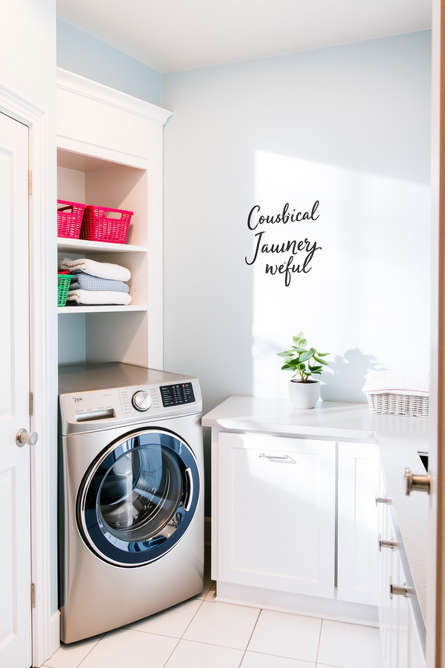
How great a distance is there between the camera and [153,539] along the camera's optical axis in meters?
2.07

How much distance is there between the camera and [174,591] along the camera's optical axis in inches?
84.7

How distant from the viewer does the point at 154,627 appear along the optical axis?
2051mm

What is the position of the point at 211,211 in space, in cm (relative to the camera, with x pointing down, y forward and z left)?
(-68, 267, 6)

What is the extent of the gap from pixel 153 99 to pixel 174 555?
2352 millimetres

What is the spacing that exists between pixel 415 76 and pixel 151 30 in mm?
1254

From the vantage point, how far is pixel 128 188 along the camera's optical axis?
8.78 ft

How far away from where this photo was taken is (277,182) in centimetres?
253

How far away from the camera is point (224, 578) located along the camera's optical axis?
2191 millimetres

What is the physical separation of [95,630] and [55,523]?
0.48m

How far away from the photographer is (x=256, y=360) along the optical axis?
2.62 m

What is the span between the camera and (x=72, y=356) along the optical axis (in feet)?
9.02

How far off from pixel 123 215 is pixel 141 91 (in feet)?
2.32

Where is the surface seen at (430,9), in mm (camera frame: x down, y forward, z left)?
(-1428, 2131, -917)

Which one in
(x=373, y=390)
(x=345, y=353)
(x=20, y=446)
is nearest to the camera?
(x=20, y=446)

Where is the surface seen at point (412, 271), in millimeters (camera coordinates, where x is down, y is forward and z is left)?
(-297, 2301, -905)

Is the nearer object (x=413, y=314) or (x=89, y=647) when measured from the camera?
(x=89, y=647)

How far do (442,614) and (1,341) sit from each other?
4.90ft

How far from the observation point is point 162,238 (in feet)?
9.05

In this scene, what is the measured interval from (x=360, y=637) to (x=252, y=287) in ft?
5.45

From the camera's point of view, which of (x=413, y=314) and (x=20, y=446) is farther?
(x=413, y=314)

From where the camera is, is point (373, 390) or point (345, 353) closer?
point (373, 390)

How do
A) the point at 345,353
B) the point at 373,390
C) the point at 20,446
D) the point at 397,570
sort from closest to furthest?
the point at 397,570
the point at 20,446
the point at 373,390
the point at 345,353
